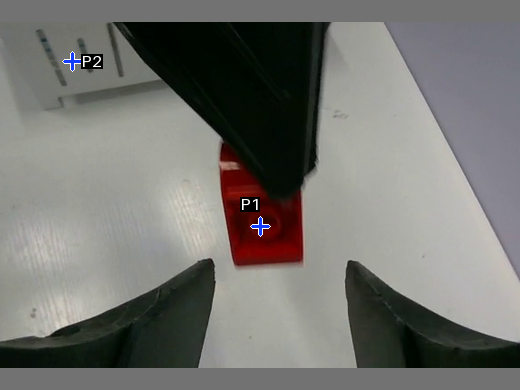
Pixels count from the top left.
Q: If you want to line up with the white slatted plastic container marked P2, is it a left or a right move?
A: The white slatted plastic container marked P2? left.
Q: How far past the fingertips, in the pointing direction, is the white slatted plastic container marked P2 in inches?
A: It's 11.4 inches.
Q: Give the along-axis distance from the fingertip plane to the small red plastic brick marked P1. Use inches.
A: Roughly 0.6 inches ahead of the tips.
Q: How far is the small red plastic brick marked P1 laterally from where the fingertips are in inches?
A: My estimate is 0.3 inches to the left.
